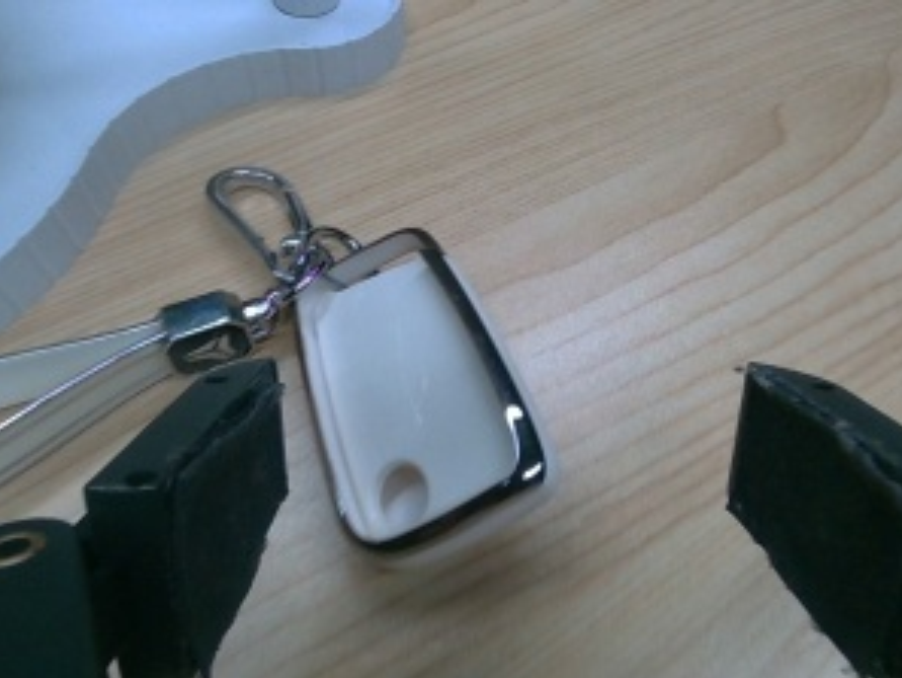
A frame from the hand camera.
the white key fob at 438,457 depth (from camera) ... 11.9 cm
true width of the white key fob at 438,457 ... 3.7 cm
